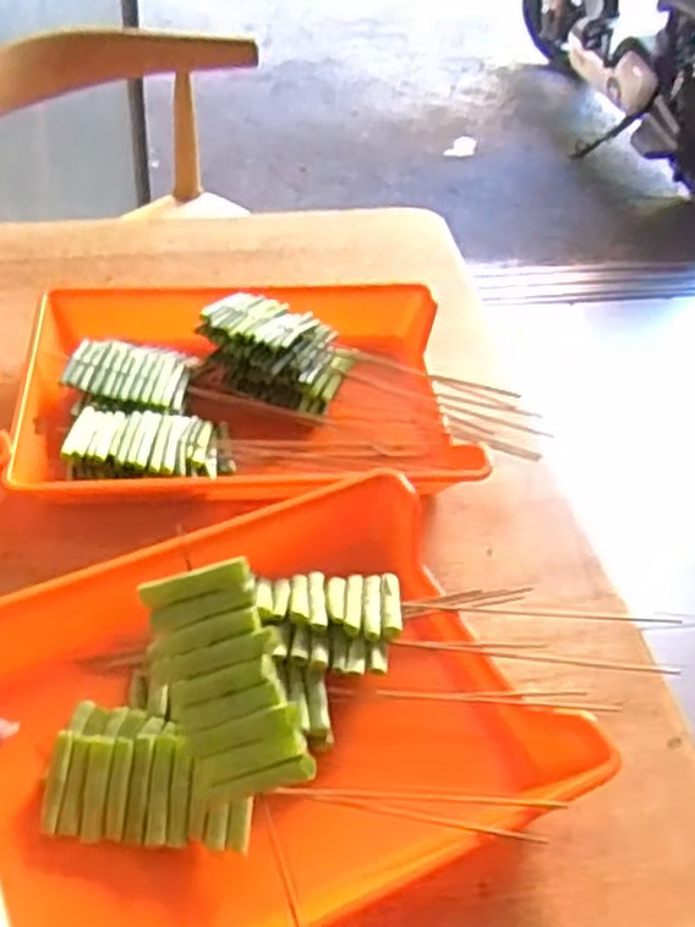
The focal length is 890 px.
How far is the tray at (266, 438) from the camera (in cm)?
58.6
